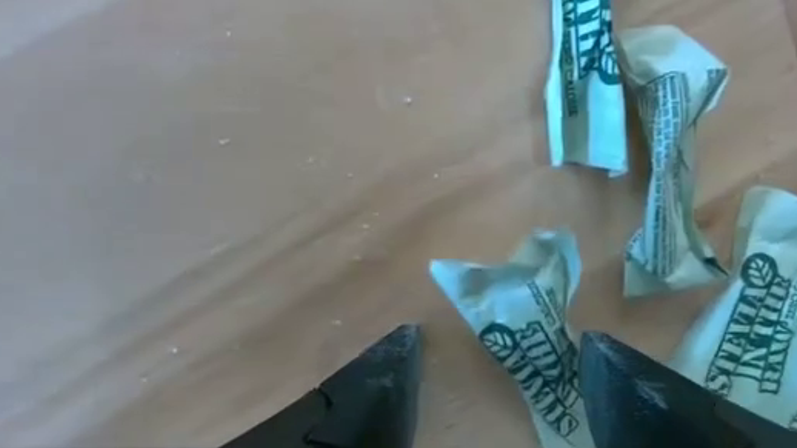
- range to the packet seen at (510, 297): 0.098m
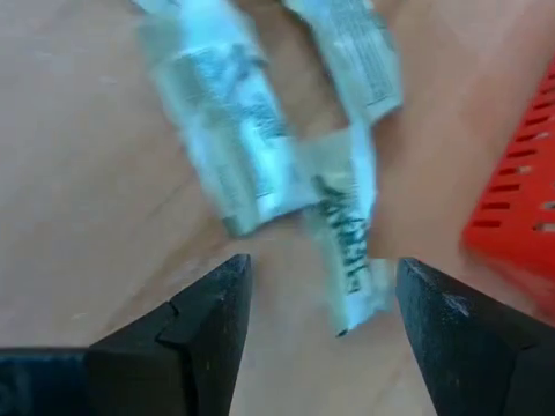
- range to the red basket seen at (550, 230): 0.103m
